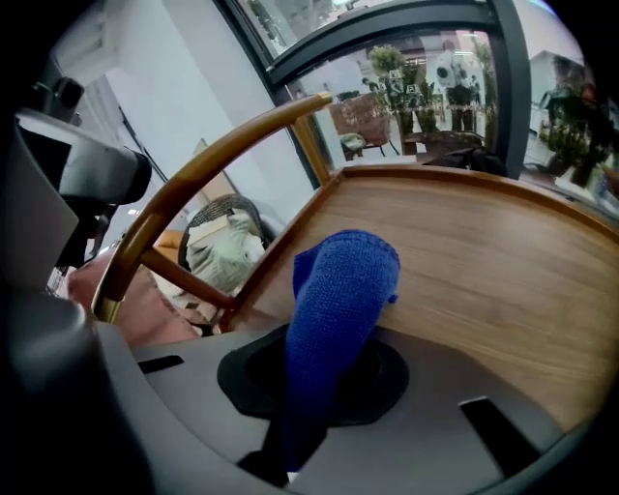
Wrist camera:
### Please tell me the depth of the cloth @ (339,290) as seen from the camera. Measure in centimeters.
5.7

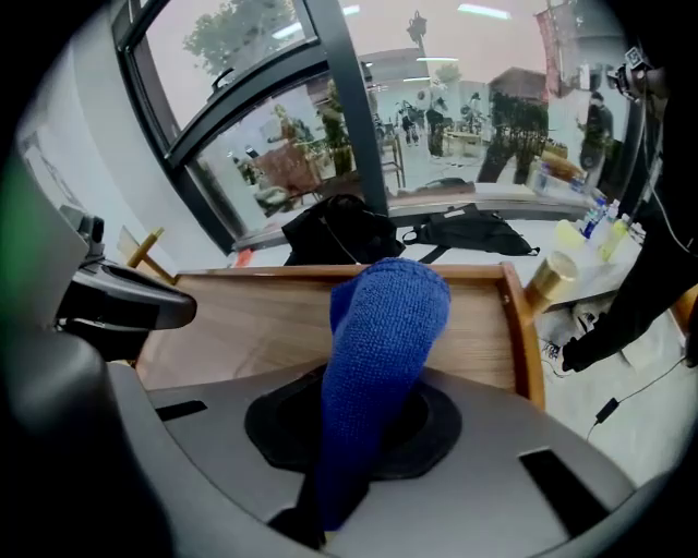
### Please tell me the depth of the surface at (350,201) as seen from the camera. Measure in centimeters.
52.7

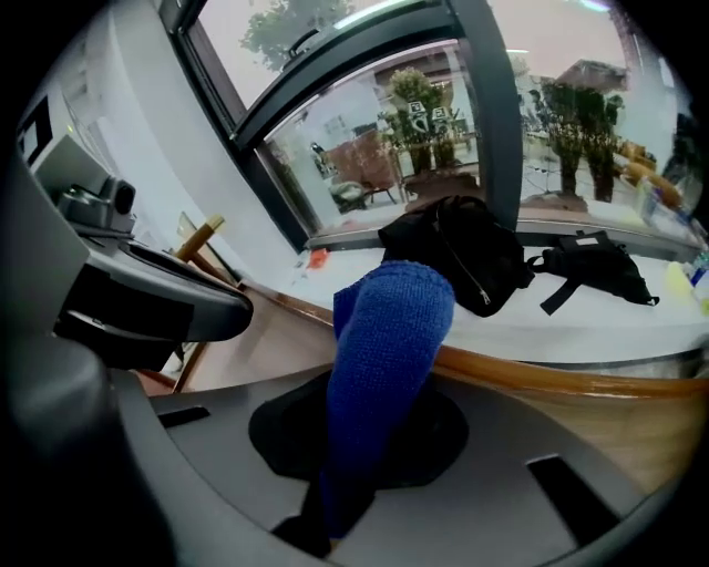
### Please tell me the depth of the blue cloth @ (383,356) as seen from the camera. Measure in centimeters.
5.7

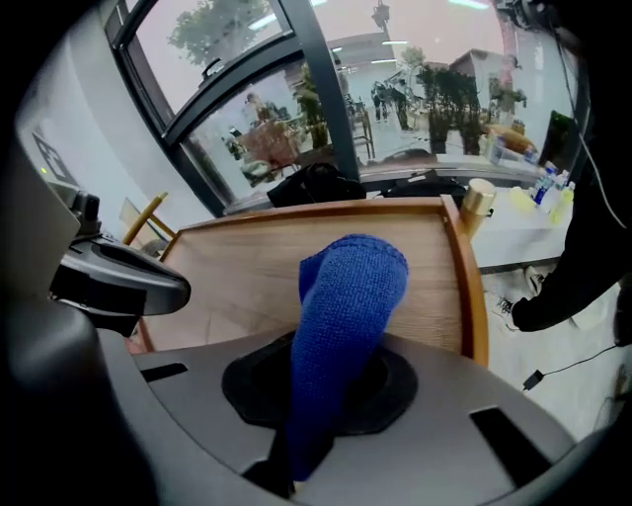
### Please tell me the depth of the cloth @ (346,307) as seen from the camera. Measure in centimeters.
5.4

